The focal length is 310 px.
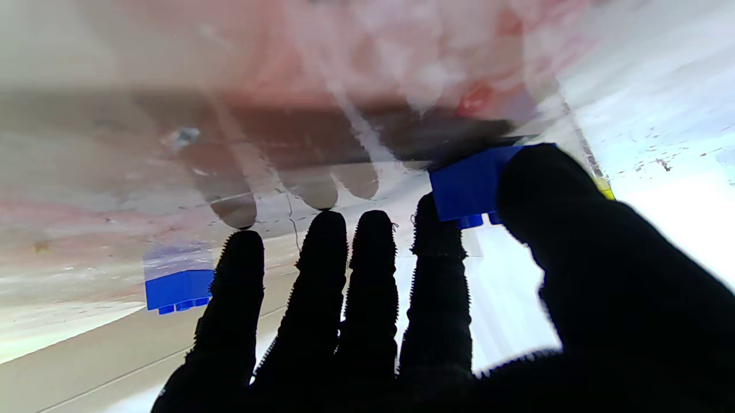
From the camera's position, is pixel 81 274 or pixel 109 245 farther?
pixel 81 274

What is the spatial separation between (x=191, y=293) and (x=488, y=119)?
205mm

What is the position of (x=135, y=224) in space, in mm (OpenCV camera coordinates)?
(-68, 6, 96)

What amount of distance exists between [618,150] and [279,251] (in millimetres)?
216

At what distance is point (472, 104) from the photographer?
2.95 inches

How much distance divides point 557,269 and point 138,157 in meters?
0.085

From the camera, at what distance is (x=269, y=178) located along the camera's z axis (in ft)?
0.287

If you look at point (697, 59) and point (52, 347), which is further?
point (52, 347)

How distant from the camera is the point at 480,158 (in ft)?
0.313

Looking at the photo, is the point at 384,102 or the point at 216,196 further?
the point at 216,196

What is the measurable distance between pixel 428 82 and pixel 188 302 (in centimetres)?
21.4

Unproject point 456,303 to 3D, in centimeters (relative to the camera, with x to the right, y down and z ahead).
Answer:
(3.5, 3.5, 11.1)

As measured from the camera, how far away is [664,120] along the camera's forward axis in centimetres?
13.5

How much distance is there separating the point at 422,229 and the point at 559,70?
0.071 metres

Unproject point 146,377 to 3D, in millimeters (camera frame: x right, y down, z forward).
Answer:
(-228, 187, 337)

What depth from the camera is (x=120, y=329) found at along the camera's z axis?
13.69 inches

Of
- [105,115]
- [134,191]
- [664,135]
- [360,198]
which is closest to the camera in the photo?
[105,115]

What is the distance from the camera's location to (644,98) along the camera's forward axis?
3.97 inches

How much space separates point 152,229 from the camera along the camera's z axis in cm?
10.5

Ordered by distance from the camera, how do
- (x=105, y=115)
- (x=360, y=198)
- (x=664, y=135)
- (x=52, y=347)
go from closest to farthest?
(x=105, y=115)
(x=360, y=198)
(x=664, y=135)
(x=52, y=347)

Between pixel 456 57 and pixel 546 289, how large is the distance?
0.162 feet

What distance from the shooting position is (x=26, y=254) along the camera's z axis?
0.097 metres

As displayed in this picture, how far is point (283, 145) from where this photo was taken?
0.071 metres
